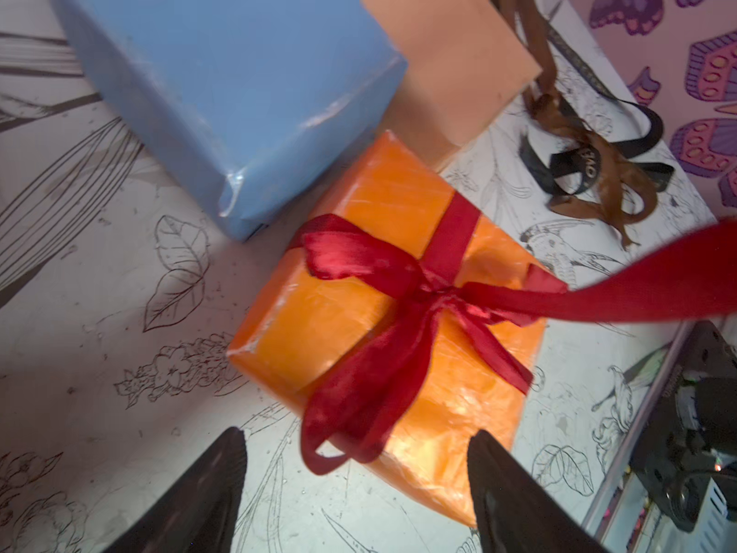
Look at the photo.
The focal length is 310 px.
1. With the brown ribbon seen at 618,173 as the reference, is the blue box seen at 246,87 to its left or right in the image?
left
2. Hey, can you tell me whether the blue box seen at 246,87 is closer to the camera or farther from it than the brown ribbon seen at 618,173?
closer
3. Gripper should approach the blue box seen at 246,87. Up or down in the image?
up
